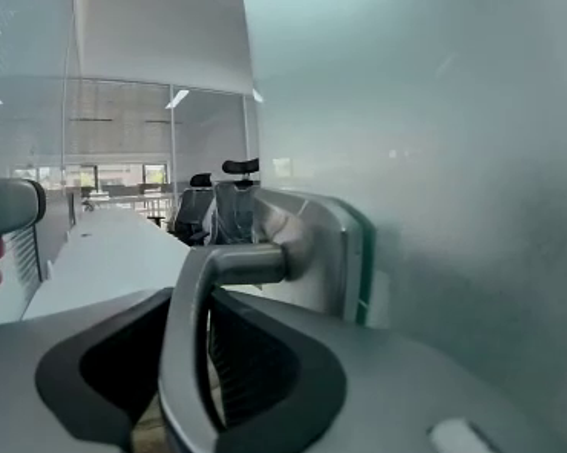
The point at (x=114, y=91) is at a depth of 2.154m.
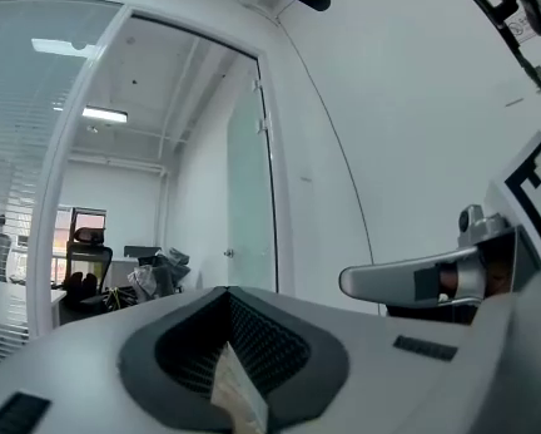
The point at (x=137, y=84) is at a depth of 2.268m.
